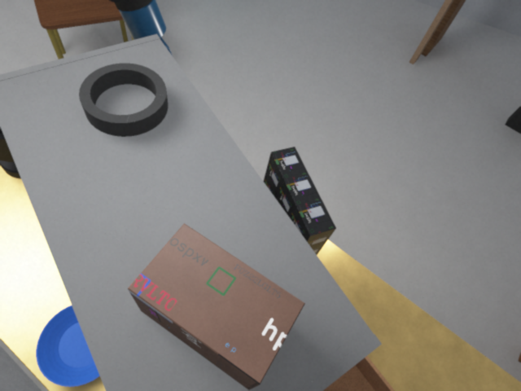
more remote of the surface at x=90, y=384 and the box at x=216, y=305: surface at x=90, y=384
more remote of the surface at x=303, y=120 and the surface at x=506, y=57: surface at x=506, y=57
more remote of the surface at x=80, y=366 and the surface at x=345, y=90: surface at x=345, y=90
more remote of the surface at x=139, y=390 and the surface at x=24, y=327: surface at x=24, y=327
